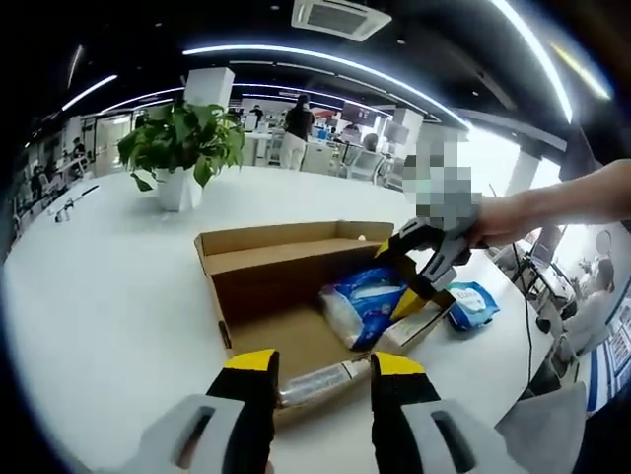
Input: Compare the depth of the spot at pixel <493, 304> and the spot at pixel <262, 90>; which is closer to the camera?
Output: The spot at pixel <493, 304>.
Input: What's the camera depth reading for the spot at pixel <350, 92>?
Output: About 462.9 centimetres.
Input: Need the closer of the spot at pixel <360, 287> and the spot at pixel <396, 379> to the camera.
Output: The spot at pixel <396, 379>.
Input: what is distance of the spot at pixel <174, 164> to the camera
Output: About 34.6 centimetres.
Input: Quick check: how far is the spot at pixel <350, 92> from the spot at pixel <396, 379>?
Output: About 669.5 centimetres.
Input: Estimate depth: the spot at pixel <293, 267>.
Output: About 26.0 centimetres.
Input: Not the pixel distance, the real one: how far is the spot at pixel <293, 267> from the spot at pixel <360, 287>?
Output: About 10.4 centimetres.
